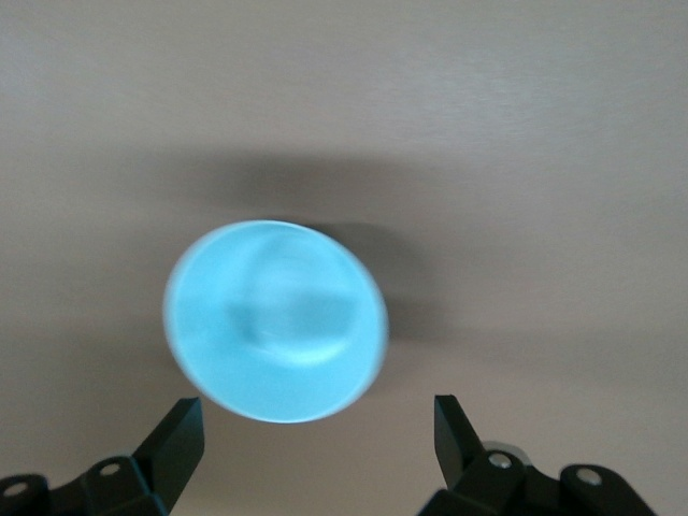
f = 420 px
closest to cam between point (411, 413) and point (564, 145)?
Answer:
point (564, 145)
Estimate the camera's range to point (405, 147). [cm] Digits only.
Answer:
24
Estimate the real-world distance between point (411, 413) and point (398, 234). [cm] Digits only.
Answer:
13
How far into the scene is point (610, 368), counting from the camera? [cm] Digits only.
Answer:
26
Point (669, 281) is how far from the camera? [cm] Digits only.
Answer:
25
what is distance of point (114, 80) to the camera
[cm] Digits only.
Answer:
25
